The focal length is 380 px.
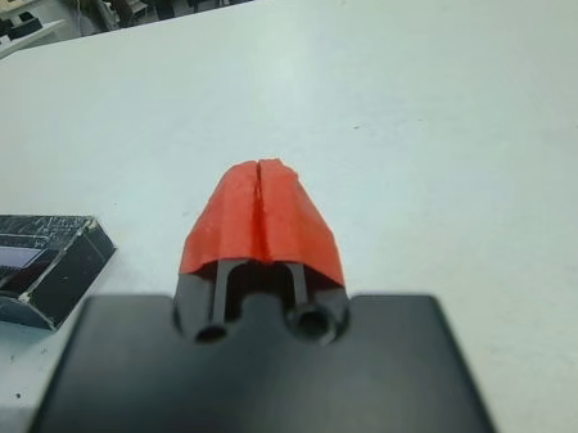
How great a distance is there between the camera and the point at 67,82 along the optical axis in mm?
527

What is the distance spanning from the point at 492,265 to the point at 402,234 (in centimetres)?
3.6

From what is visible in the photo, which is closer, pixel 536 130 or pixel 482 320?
pixel 482 320

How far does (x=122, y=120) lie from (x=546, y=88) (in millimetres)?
338

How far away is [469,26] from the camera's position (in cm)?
33.1

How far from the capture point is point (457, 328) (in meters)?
0.136

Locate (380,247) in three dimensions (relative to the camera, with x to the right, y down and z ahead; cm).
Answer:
(3.9, 1.3, 17.0)

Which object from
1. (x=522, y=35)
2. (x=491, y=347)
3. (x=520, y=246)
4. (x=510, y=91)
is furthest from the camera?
(x=522, y=35)

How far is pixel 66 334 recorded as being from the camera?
171mm

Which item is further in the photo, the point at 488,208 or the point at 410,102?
the point at 410,102

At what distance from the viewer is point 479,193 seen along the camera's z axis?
0.181 m

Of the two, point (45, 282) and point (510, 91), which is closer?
point (45, 282)

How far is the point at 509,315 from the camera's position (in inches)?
5.34

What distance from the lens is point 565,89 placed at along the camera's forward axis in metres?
0.228

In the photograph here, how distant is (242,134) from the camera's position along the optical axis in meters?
0.280

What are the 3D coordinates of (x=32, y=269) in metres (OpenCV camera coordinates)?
(-0.124, 0.026, 0.177)

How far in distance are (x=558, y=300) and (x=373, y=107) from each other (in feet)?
0.548

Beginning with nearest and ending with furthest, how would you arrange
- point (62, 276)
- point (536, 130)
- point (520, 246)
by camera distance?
point (520, 246) < point (62, 276) < point (536, 130)

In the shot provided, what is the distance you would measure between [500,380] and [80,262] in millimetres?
186

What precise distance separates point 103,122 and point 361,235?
1.007ft

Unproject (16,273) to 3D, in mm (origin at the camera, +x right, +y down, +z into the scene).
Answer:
(-133, 28, 177)

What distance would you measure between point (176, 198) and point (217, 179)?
2.8 cm

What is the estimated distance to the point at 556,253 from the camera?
0.149 m
